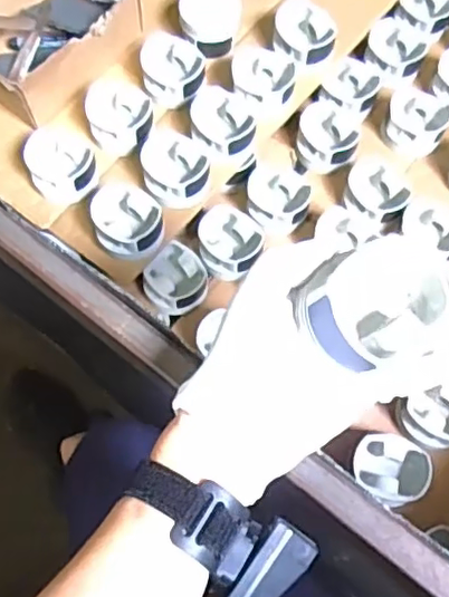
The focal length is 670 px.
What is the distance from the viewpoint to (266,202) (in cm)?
81.2

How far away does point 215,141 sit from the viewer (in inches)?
30.66

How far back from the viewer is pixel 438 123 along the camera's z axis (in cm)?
85.8

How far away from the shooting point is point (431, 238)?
2.594ft

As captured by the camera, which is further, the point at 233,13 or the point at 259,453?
the point at 233,13

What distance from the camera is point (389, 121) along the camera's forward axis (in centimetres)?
85.3

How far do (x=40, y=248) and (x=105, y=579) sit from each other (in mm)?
217

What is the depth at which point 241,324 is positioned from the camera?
36.6cm

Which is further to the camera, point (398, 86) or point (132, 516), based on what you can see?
point (398, 86)

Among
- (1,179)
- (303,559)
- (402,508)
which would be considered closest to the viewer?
(303,559)

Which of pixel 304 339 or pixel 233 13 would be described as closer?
pixel 304 339

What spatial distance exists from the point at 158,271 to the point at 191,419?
450 millimetres

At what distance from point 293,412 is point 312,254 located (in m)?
0.090

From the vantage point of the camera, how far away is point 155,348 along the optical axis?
40.9 centimetres

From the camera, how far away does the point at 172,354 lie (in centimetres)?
41.0

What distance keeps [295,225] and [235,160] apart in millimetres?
109

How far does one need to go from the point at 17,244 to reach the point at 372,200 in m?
0.505

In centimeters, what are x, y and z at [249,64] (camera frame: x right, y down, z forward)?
(3.0, -28.1, 80.7)

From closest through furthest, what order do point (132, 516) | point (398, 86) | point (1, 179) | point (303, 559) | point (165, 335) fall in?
point (132, 516), point (303, 559), point (165, 335), point (1, 179), point (398, 86)

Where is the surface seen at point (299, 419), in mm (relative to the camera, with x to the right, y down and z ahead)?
(43, 69, 381)

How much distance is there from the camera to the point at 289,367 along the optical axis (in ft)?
1.247

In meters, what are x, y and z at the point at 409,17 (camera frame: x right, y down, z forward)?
(0.248, -0.378, 0.917)

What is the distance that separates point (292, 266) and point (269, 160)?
1.623 feet
